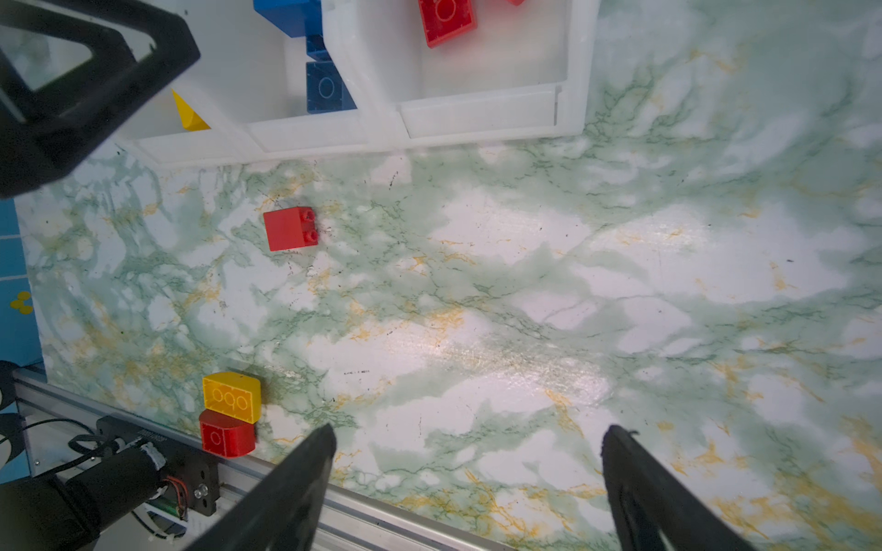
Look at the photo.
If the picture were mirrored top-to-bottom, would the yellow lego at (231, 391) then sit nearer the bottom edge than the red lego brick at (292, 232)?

No.

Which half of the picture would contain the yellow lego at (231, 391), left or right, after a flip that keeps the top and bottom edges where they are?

Right.

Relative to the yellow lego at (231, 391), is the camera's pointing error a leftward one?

No.

